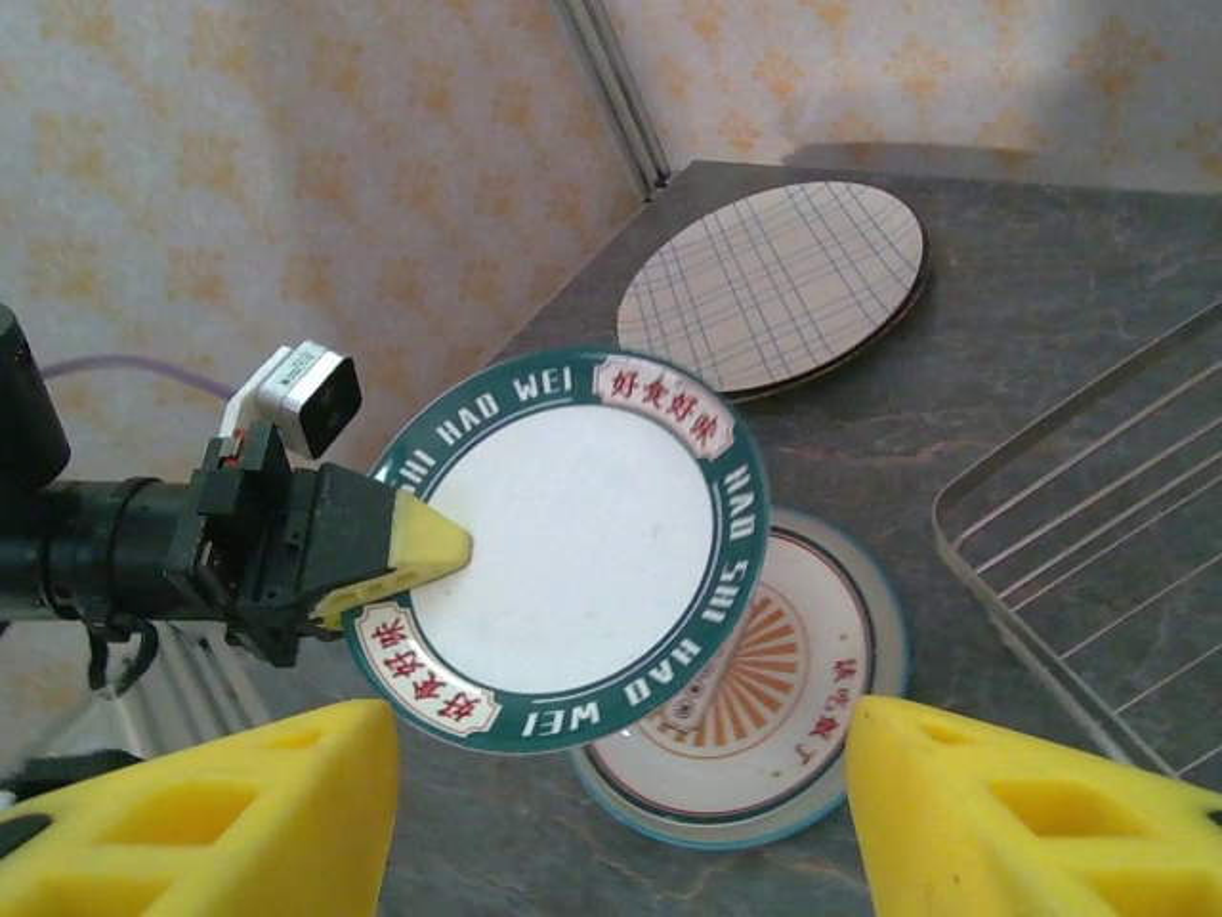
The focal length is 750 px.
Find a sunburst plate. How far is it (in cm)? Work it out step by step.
Location: (802, 707)
Edge pixels: (657, 840), (880, 570)
Apparent size = √((880 - 657)² + (840 - 570)²) = 350 px
True size ≈ 18.4 cm
Distance = focal length · true size / apparent size = 750 · 18.4 / 350 = 39.4 cm
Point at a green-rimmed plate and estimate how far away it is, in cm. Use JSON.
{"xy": [573, 554], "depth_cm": 30.8}
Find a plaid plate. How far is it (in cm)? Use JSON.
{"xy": [774, 287], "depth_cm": 60.9}
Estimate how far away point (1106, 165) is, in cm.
55.1
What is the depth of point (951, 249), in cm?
58.9
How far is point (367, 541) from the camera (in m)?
0.29
